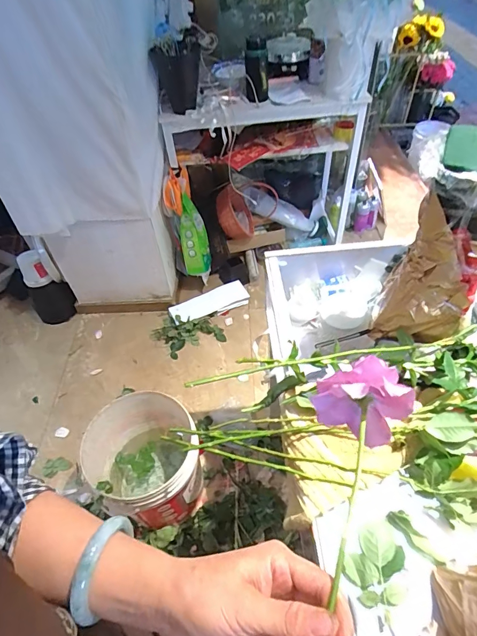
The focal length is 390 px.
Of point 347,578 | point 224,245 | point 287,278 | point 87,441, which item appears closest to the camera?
point 347,578

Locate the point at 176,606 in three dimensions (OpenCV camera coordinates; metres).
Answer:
(-0.040, 0.185, 0.248)

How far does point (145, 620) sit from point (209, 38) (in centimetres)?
186.0

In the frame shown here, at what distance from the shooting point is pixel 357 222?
80.34 inches

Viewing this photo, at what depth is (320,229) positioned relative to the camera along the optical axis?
203.1 cm

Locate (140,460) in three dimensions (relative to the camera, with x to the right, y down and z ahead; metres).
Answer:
(-0.298, 0.435, 1.176)

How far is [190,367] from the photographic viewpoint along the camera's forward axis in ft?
5.19

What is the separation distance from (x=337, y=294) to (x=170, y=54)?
105.1 centimetres

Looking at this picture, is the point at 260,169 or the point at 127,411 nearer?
the point at 127,411

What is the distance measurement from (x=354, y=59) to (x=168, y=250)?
0.99m

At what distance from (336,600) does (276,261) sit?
2.147 ft

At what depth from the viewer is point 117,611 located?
10.58 inches

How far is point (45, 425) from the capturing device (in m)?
1.44

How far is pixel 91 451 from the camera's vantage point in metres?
1.06

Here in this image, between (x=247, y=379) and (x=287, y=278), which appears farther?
(x=247, y=379)

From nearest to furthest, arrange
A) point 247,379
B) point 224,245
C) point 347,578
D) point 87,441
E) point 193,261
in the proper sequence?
1. point 347,578
2. point 87,441
3. point 247,379
4. point 193,261
5. point 224,245

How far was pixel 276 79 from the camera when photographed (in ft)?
5.09

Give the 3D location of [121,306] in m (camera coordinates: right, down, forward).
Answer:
(-0.532, -0.052, 1.755)

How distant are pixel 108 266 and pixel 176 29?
95.5cm

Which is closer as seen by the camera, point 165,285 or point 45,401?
point 45,401

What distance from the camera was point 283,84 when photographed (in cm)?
151.5

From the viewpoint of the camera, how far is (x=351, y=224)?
82.34 inches

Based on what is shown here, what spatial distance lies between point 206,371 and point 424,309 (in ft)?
3.57
